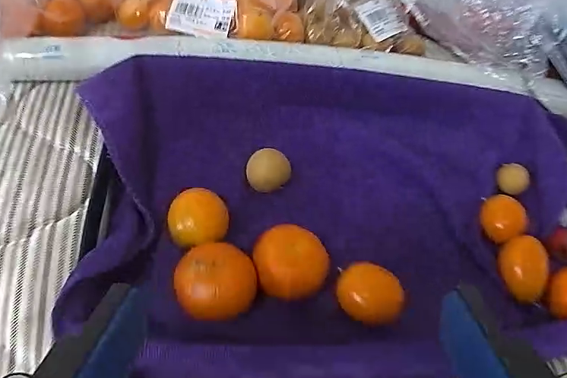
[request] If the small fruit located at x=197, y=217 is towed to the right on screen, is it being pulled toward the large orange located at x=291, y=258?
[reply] Yes
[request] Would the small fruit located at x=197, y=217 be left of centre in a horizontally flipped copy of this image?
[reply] No
